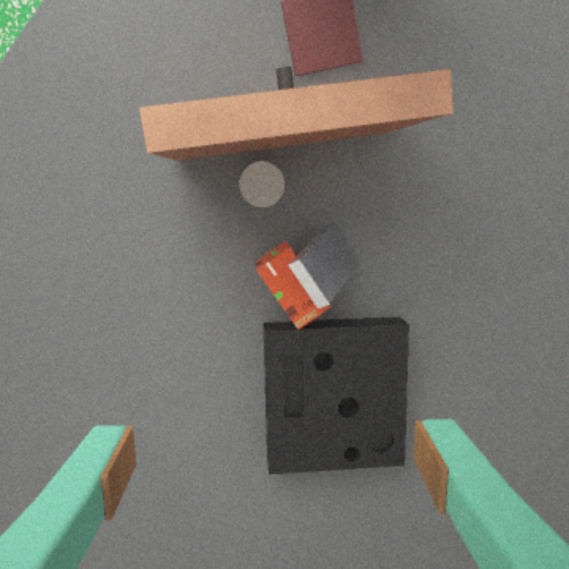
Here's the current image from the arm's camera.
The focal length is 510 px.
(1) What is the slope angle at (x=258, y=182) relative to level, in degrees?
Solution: Approx. 0 degrees.
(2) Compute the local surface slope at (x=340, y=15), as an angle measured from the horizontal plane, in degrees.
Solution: Approx. 0 degrees.
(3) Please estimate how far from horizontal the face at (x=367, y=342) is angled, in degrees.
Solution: Approx. 0 degrees.
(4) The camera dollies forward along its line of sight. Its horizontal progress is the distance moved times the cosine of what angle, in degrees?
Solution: Approx. 77 degrees.
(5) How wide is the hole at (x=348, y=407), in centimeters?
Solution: Approx. 2.0 centimeters.
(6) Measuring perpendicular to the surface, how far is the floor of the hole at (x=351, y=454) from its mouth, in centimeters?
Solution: Approx. 2.0 centimeters.
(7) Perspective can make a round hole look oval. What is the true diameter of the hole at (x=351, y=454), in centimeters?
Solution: Approx. 1.5 centimeters.
